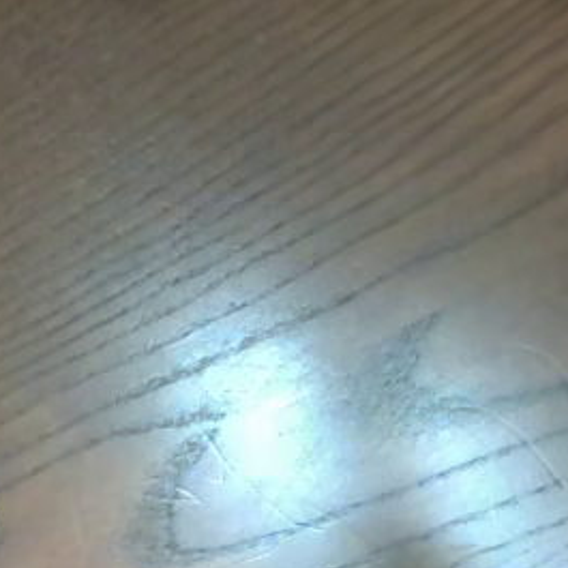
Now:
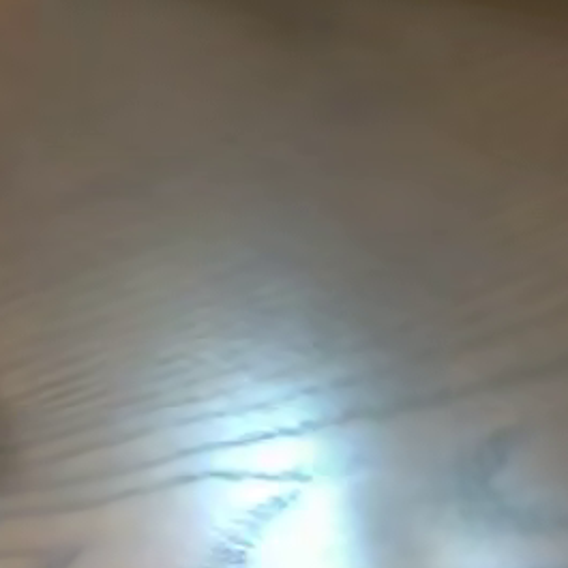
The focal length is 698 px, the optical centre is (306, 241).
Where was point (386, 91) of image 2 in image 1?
out of view
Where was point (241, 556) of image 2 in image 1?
[169, 509]
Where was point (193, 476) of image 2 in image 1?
[98, 439]
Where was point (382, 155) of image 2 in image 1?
[220, 40]
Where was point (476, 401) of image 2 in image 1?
[383, 296]
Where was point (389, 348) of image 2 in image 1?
[276, 258]
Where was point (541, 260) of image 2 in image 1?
[422, 127]
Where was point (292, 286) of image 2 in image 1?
[154, 211]
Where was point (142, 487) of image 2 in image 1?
[46, 462]
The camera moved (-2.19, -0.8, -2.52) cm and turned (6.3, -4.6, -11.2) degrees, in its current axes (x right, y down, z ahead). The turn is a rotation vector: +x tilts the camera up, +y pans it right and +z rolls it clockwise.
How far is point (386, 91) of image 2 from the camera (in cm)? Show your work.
Same point in image 1: out of view, so can't triangulate
Depth by eye ≈ 20.8 cm
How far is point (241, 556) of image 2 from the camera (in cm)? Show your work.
Same point in image 1: (169, 509)
Lens distortion: small
Without the rotation = (169, 509) rotated by (-6.3, 4.6, 11.2) degrees = (163, 568)
Shift in x = 163 - 241 = -78 px
Pixels from centre = 163 - 306 = -143 px
Depth = (focal length × move right - pixels from centre × move ahead) / shift = (698 × (-2.19) - (-143) × (-2.52)) / (-78) = (-1528.62 - 360.36) / (-78) = -1888.98 / (-78) = 24.2 cm
